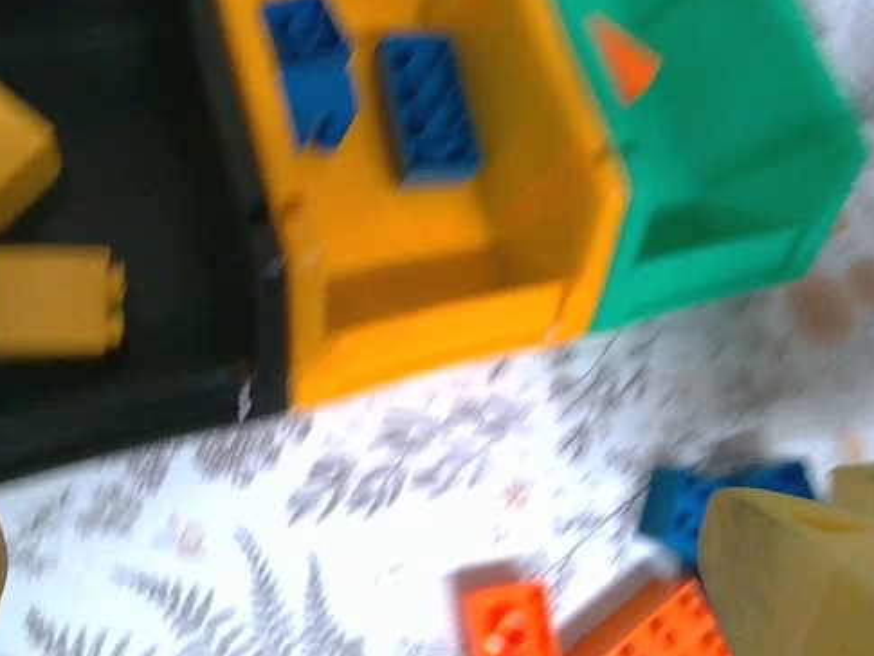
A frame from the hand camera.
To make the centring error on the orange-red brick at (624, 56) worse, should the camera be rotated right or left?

left

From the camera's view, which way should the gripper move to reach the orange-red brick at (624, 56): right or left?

right

